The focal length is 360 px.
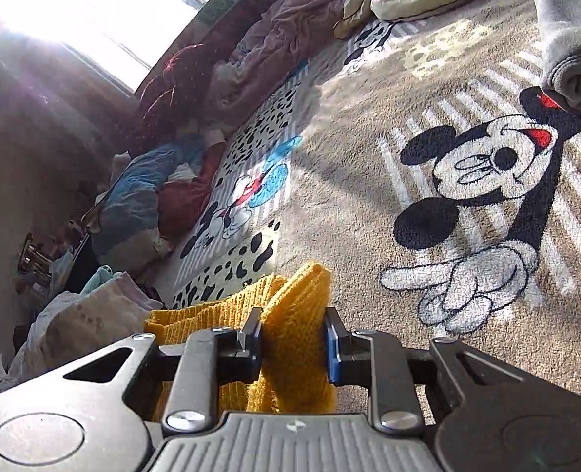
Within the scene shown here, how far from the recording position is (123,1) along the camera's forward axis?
1.353m

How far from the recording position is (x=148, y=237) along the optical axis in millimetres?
878

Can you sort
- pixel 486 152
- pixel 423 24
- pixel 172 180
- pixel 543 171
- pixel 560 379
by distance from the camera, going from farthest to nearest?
1. pixel 172 180
2. pixel 423 24
3. pixel 486 152
4. pixel 543 171
5. pixel 560 379

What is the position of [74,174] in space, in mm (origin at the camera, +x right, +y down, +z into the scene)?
(-1300, -363, 1888)

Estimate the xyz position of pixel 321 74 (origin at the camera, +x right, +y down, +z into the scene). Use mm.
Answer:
(77, -396, 827)

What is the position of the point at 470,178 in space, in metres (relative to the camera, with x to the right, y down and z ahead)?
(0.156, -0.050, 0.286)

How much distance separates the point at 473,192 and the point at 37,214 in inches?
87.00

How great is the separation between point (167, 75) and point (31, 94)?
3.218 feet

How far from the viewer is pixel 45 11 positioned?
4.403 feet

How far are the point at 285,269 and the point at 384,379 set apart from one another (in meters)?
0.354

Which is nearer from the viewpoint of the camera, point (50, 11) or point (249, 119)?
point (249, 119)

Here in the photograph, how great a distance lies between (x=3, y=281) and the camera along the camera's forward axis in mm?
1457

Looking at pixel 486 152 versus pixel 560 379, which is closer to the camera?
pixel 560 379

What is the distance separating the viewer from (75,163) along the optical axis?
5.948ft

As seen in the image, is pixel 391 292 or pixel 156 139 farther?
pixel 156 139

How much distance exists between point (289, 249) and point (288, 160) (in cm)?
22.7

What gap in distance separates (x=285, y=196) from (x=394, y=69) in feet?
0.889

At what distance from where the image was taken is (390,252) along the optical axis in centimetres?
31.5

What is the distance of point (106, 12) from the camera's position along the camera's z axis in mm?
1390

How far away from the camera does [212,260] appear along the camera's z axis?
613mm

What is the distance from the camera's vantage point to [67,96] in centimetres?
158.0

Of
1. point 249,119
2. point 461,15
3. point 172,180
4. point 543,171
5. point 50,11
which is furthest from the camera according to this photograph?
point 50,11

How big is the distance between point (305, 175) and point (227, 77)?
79.6cm
